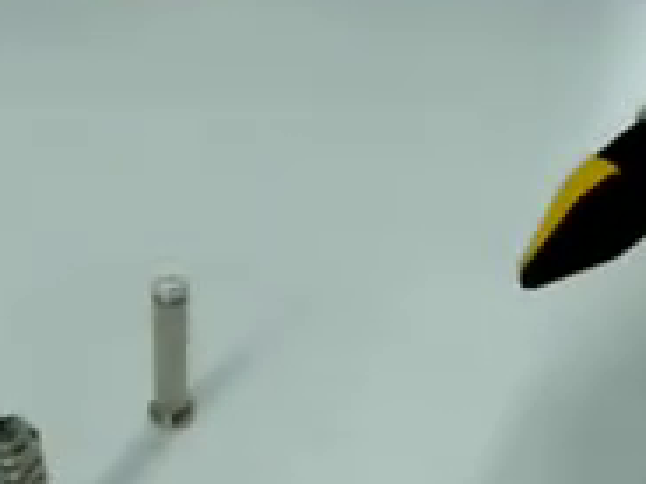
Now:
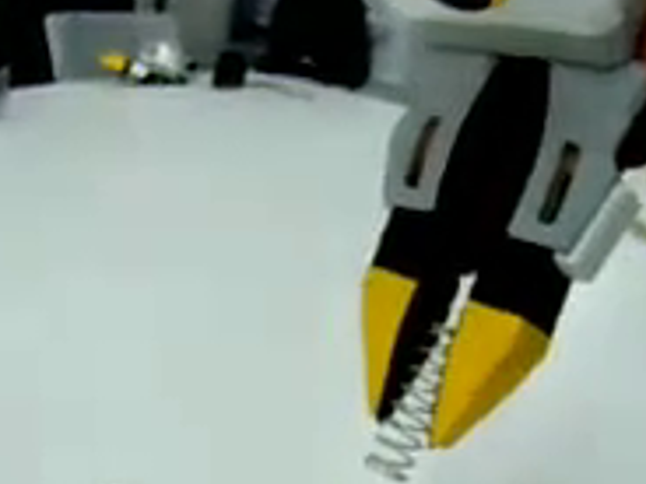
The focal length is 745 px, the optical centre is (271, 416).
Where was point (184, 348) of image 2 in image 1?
[238, 152]
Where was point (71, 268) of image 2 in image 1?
[114, 83]
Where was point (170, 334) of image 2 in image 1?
[222, 139]
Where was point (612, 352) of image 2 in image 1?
out of view
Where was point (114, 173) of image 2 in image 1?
out of view
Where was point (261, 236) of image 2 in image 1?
[312, 47]
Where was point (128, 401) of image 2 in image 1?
[181, 205]
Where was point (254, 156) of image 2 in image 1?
out of view
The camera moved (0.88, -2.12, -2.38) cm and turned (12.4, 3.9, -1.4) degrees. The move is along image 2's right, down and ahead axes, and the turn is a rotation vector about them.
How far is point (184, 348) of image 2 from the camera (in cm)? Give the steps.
Match in image 1: (238, 152)
Lens distortion: too large to triangulate
Depth by eye ≈ 47.9 cm
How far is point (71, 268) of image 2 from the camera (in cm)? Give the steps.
Match in image 1: (114, 83)
Lens distortion: too large to triangulate
Depth by eye ≈ 56.2 cm
